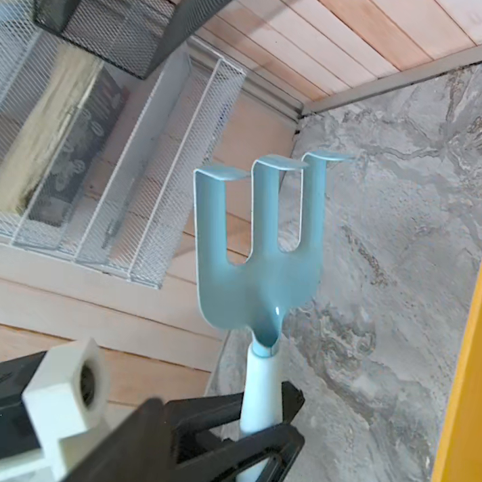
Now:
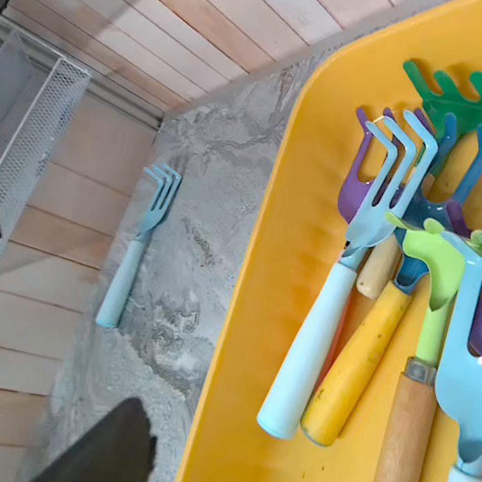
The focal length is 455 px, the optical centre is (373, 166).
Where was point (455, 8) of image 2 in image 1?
out of view
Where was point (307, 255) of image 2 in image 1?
out of view
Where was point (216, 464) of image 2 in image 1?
out of view
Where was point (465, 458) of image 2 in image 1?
out of view
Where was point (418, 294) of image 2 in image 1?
out of view
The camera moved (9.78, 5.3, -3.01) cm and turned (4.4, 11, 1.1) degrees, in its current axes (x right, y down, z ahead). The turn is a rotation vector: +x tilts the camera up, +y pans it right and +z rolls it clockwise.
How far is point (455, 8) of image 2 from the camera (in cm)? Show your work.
Match in image 1: out of view, so can't triangulate
Estimated depth ≈ 28.3 cm
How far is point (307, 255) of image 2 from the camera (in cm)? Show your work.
Match in image 1: out of view, so can't triangulate
Estimated depth ≈ 34.0 cm
